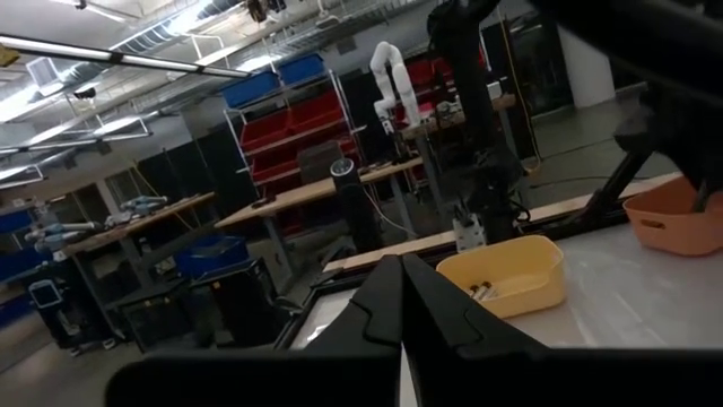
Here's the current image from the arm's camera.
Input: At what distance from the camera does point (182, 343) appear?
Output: Around 2.7 m.
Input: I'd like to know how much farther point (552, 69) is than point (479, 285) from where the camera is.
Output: Around 4.2 m.
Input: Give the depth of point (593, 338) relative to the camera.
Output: Around 0.4 m.
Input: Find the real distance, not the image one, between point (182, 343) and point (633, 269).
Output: Around 2.9 m.
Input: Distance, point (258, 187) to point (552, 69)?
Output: Around 4.0 m.
